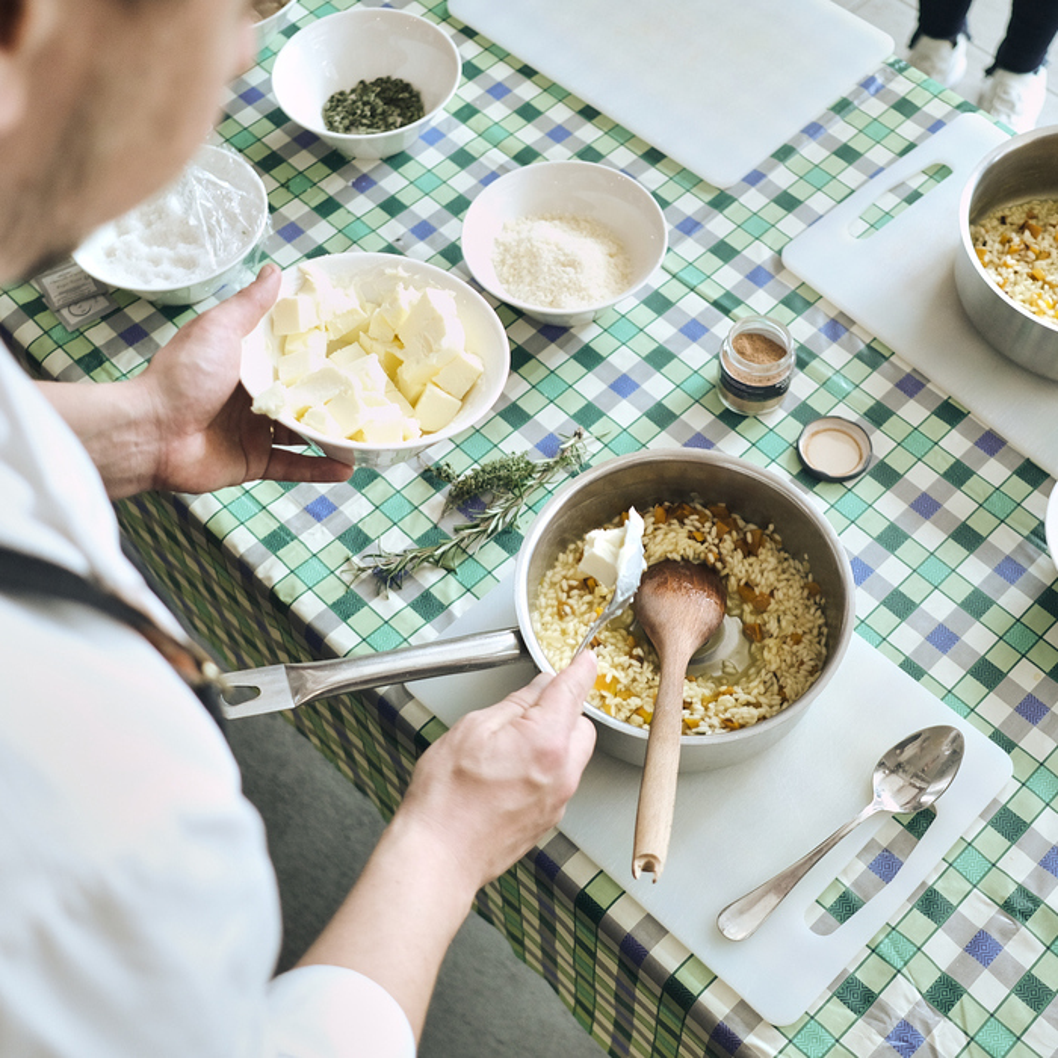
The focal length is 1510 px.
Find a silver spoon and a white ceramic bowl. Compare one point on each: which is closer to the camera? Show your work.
Silver spoon: pixel (892, 794), depth ≈ 81.0 cm
White ceramic bowl: pixel (366, 283), depth ≈ 97.5 cm
Depths: 81.0 < 97.5
Closer to the camera: silver spoon
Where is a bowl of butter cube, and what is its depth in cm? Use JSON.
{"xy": [375, 355], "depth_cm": 92.4}
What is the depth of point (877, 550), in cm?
91.1
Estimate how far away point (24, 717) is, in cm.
53.4
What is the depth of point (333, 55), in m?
1.13
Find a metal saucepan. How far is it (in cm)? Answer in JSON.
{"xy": [553, 540], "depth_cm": 85.5}
